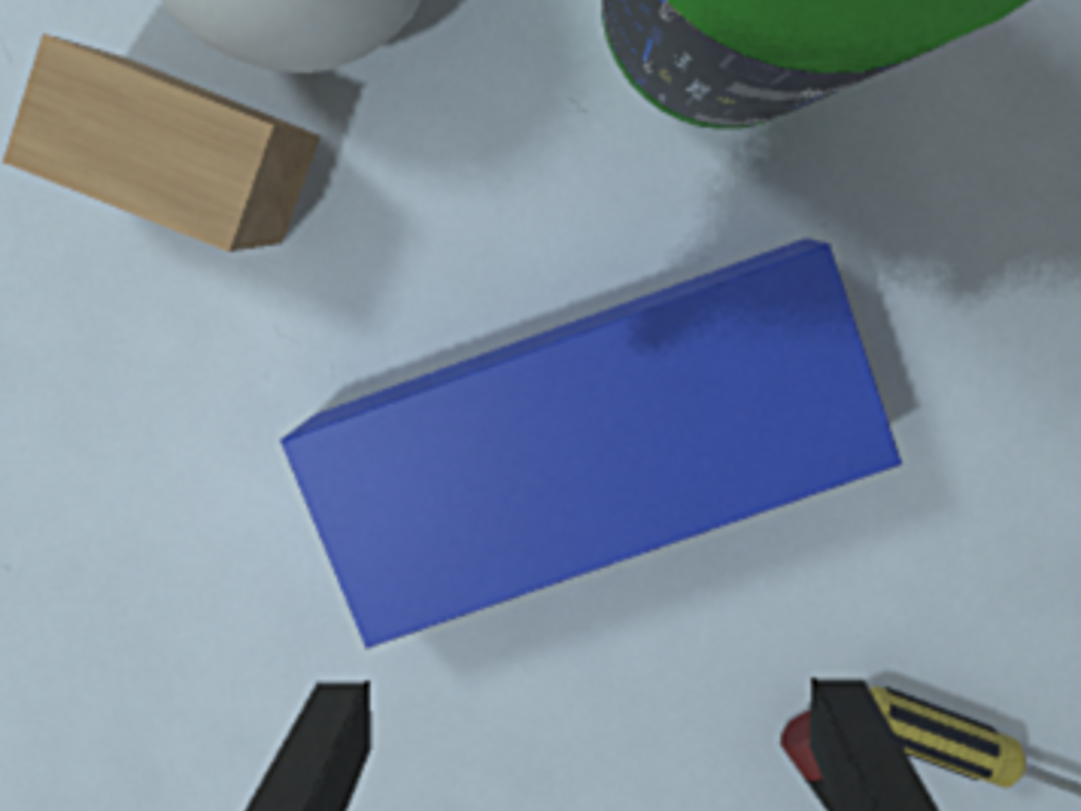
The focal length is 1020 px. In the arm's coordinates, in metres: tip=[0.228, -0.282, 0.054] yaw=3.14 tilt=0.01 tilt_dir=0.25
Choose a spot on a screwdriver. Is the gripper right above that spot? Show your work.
Screwdriver: pixel (982, 751)
Spot straight below the gripper: (596, 470)
Error right in the picture ~ 0.101 m
Error up in the picture ~ -0.081 m
Picture right, in the arm's axes = (cos(yaw), sin(yaw)) = (cos(3.14), sin(3.14)) = (-1.000, 0.002)
Picture up, in the arm's axes = (-sin(yaw), cos(yaw)) = (-0.002, -1.000)
Move = error right * picture right + error up * picture up = 0.101 * (-1.000, 0.002) + (-0.081) * (-0.002, -1.000) = (-0.101, 0.081) m
Goal = tip + move = (0.228, -0.282) + (-0.101, 0.081) = (0.127, -0.201) m
Distance to move = sqrt((-0.101)**2 + 0.081**2) = 0.129 m
Lined up (within 0.02 m)? 0.129 >= 0.02, so no
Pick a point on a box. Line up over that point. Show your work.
Box: pixel (593, 441)
Spot straight below the gripper: (596, 470)
Error right in the picture ~ -0.001 m
Error up in the picture ~ 0.007 m
Picture right, in the arm's axes = (cos(yaw), sin(yaw)) = (cos(3.14), sin(3.14)) = (-1.000, 0.002)
Picture up, in the arm's axes = (-sin(yaw), cos(yaw)) = (-0.002, -1.000)
Move = error right * picture right + error up * picture up = -0.001 * (-1.000, 0.002) + 0.007 * (-0.002, -1.000) = (0.001, -0.007) m
Goal = tip + move = (0.228, -0.282) + (0.001, -0.007) = (0.229, -0.289) m
Distance to move = sqrt(0.001**2 + (-0.007)**2) = 0.007 m
Lined up to begin with (within 0.02 m)? 0.007 < 0.02, so yes
